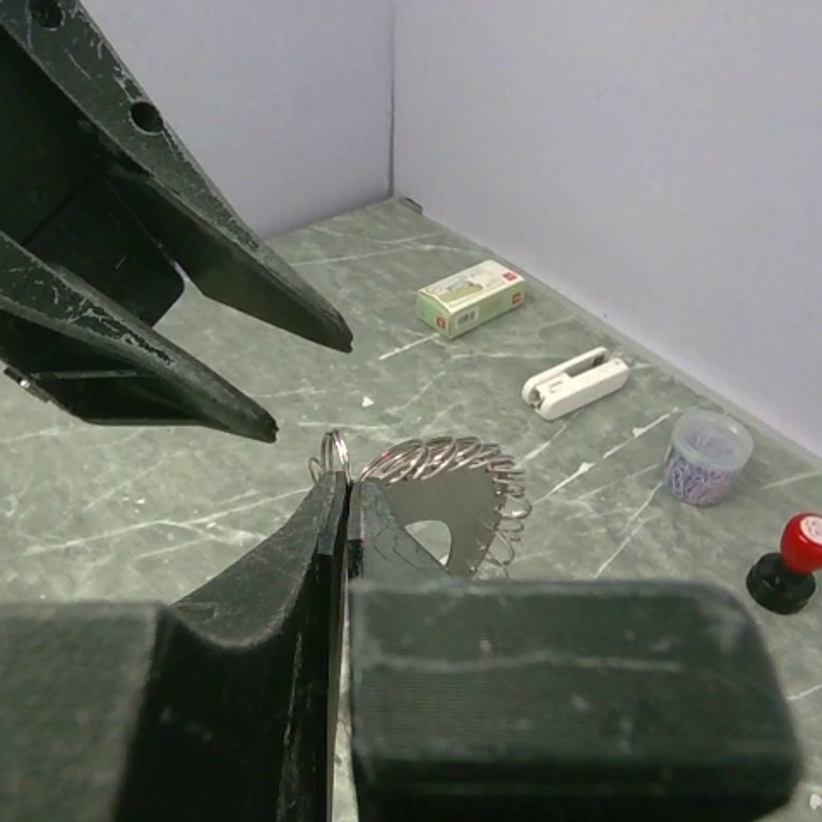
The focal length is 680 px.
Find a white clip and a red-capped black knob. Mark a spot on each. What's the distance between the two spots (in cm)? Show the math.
White clip: pixel (562, 389), depth ≈ 61.8 cm
Red-capped black knob: pixel (814, 540), depth ≈ 44.1 cm
Gap across the image ≈ 15.9 cm
Depth gap = 61.8 - 44.1 = 17.7 cm
Total distance = √(gap across the image² + depth gap²) = √(15.9² + 17.7²) = 23.8 cm
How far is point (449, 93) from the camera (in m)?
0.808
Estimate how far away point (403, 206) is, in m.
0.931
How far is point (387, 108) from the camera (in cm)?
90.0
